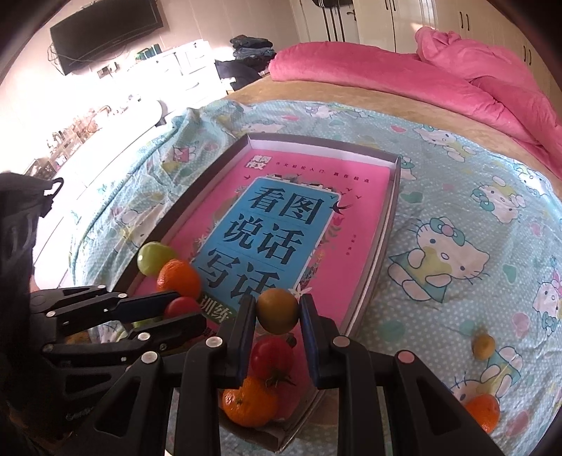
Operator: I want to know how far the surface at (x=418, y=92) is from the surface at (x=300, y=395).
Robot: 688 millimeters
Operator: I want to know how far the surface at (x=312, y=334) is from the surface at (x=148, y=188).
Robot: 376 millimeters
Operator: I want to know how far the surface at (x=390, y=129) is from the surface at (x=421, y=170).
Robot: 121 millimeters
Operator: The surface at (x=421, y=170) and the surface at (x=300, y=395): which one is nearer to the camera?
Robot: The surface at (x=300, y=395)
